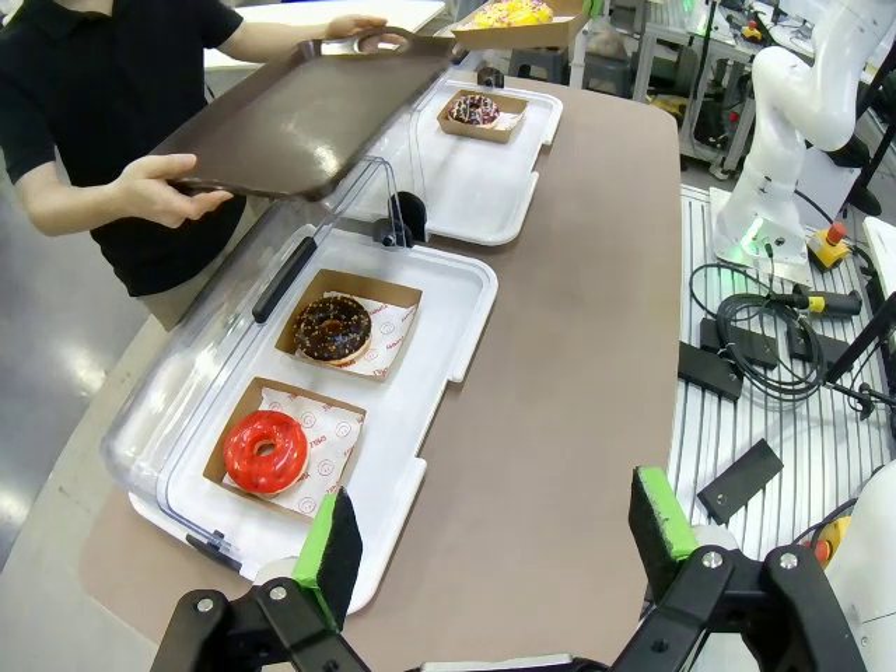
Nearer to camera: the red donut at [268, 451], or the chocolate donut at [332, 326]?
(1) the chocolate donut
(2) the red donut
2
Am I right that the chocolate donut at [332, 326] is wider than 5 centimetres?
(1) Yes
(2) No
1
